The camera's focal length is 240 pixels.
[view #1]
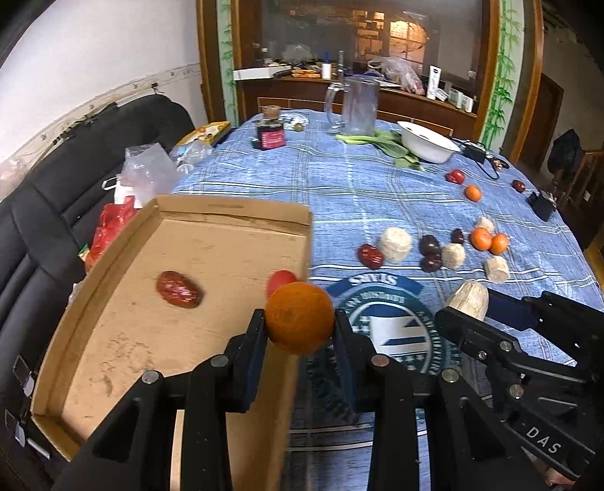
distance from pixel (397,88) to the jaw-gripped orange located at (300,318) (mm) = 1104
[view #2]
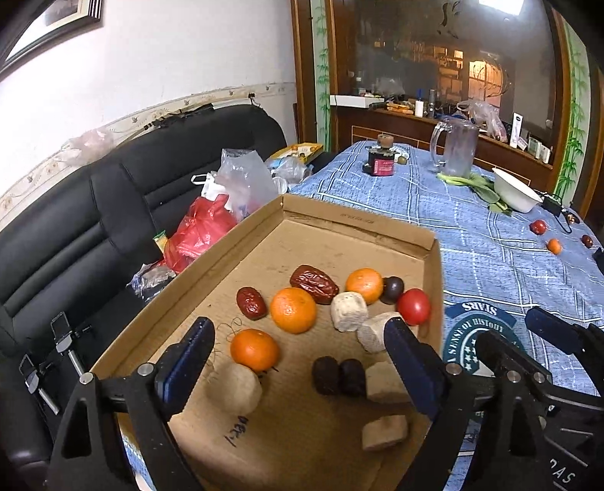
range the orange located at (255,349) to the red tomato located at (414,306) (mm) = 132
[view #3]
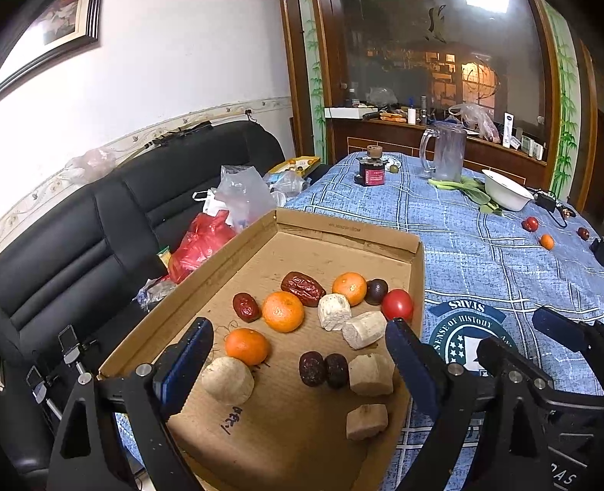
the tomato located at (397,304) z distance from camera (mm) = 195
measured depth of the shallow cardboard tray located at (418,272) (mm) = 231
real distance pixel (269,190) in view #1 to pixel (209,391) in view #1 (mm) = 305
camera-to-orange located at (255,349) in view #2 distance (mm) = 137
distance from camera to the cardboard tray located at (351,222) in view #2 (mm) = 280
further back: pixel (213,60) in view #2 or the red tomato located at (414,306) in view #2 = pixel (213,60) in view #2
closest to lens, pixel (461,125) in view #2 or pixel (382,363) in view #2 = pixel (382,363) in view #2
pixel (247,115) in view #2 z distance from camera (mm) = 1080
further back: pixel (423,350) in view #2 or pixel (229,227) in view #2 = pixel (229,227) in view #2
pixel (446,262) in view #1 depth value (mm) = 237
